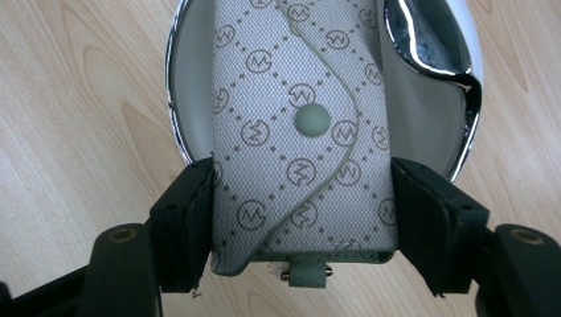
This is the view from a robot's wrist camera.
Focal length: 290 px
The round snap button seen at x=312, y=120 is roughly 1.1 centimeters across.
